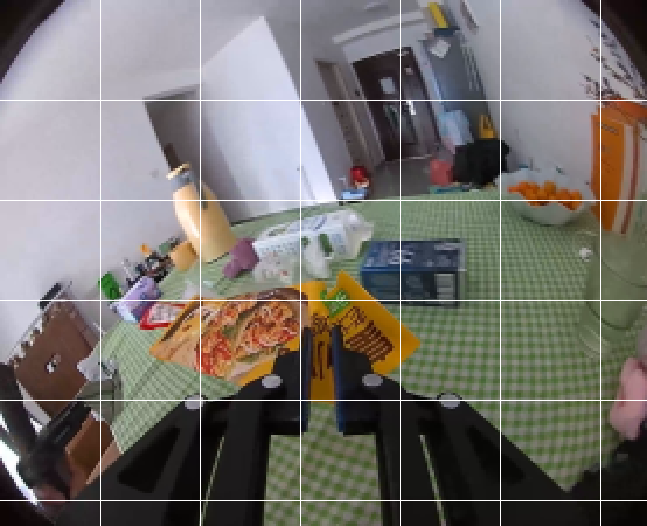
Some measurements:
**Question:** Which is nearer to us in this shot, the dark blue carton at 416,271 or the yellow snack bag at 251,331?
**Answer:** the yellow snack bag

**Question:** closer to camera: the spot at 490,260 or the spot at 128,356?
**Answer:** the spot at 490,260

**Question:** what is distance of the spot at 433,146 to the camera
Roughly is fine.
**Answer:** approx. 154 inches

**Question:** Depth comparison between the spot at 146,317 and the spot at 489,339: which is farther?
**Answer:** the spot at 146,317

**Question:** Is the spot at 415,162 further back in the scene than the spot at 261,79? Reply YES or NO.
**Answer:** YES

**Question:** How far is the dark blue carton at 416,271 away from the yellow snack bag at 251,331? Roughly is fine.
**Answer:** approx. 8 inches

